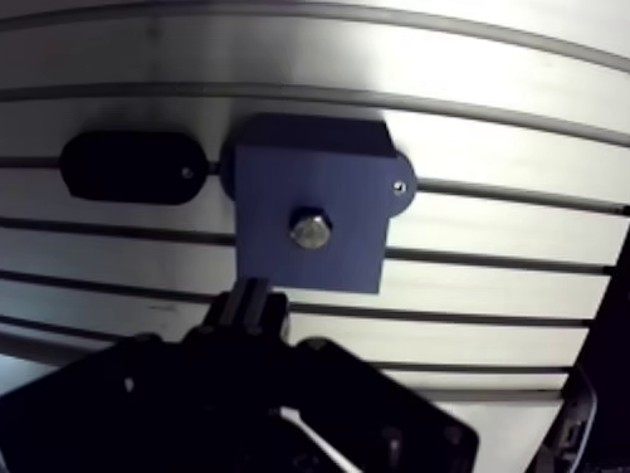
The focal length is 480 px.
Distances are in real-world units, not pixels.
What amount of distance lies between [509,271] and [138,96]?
10.73 inches

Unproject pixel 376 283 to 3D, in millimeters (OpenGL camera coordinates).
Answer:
(31, -24, -243)

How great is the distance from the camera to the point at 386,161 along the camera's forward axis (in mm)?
214

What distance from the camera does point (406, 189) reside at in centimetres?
27.9

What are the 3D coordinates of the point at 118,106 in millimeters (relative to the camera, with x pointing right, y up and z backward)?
(-124, 82, -279)

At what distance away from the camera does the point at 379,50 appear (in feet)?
0.84

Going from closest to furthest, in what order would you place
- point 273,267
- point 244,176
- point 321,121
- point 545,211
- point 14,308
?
point 244,176 → point 273,267 → point 321,121 → point 545,211 → point 14,308

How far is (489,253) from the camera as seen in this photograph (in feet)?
1.02

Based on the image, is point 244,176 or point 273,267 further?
point 273,267

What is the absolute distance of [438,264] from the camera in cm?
31.9

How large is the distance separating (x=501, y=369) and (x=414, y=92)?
0.24 meters

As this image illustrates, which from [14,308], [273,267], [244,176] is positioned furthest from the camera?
[14,308]

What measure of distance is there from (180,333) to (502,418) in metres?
0.28

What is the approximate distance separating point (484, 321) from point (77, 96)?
1.081 ft

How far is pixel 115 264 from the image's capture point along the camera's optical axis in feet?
1.09

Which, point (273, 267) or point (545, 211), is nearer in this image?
point (273, 267)

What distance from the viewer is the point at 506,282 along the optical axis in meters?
0.32

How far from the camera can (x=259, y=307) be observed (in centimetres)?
15.6

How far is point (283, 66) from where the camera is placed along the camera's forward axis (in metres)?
0.26

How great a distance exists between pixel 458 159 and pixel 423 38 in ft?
0.25

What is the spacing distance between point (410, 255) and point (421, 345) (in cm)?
7.7

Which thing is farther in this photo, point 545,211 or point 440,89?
point 545,211

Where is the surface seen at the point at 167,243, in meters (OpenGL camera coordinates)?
(-0.101, -0.004, -0.322)
